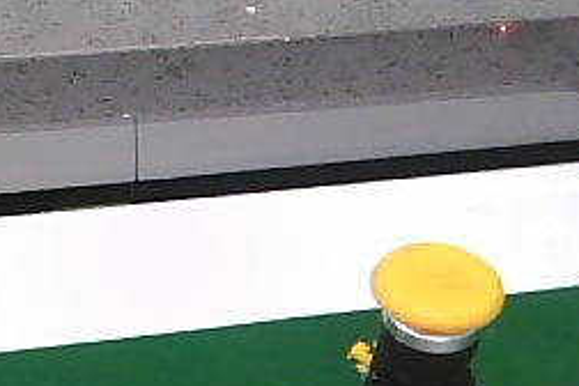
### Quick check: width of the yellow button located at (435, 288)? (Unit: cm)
3.8 centimeters.

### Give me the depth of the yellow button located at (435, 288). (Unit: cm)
33.6 centimeters.

